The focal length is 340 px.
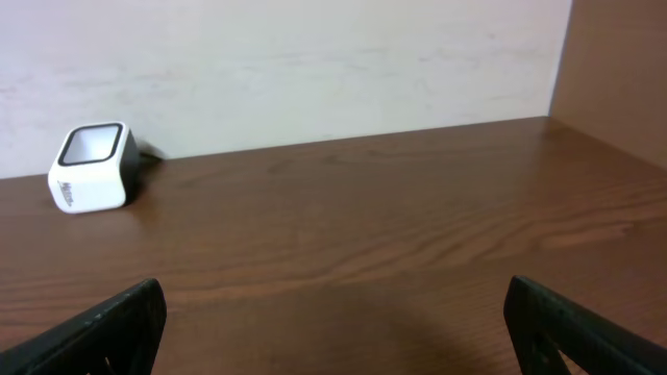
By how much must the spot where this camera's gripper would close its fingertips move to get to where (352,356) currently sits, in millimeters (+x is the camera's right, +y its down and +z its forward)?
(17, 94, 159)

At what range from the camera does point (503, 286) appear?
30.1 centimetres

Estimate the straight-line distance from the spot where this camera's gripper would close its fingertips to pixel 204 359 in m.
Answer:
0.216

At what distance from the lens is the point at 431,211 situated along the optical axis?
1.333 ft

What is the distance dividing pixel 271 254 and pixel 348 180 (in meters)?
0.173

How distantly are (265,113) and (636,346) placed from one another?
55.8 centimetres

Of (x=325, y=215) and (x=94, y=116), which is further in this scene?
(x=94, y=116)

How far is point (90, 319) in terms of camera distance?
2.79 inches

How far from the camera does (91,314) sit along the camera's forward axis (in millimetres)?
73

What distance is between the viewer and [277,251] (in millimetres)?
362

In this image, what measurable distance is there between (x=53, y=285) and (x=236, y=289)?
0.193 m

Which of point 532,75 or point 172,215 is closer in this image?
point 172,215

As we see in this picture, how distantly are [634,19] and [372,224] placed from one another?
48.9 centimetres

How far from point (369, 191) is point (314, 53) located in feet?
0.806

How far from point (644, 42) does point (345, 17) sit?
42.6 centimetres

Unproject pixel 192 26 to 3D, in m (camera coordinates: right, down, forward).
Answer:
(-0.203, -0.235, 0.494)

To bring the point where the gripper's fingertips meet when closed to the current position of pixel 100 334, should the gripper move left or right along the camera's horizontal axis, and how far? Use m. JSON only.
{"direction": "left", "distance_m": 0.047}

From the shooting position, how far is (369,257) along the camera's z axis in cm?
34.5

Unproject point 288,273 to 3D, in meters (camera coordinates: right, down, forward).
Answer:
(-0.042, 0.086, 0.333)

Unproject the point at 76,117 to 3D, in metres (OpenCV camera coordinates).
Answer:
(-0.402, -0.109, 0.530)

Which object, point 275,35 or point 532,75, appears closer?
point 275,35

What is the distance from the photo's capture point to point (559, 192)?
0.426 m

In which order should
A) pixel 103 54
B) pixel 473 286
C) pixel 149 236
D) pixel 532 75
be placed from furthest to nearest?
1. pixel 532 75
2. pixel 103 54
3. pixel 149 236
4. pixel 473 286

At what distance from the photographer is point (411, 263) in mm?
335

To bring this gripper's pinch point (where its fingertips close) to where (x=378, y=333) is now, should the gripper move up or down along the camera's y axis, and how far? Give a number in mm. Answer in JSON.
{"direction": "down", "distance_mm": 83}

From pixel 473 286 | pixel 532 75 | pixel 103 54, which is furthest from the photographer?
pixel 532 75

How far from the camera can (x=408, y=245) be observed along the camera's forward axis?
358mm
